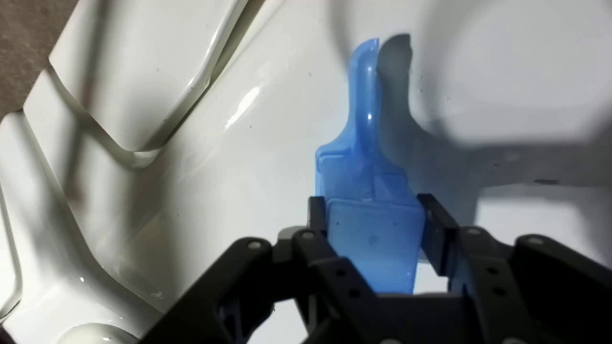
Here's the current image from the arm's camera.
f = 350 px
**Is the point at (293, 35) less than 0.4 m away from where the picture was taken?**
Yes

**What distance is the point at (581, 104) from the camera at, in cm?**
17.9 cm

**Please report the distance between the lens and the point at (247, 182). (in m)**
0.223 m

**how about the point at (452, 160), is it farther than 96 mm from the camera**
Yes

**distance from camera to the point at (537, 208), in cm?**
20.8 cm

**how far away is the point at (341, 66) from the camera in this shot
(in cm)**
18.4 cm

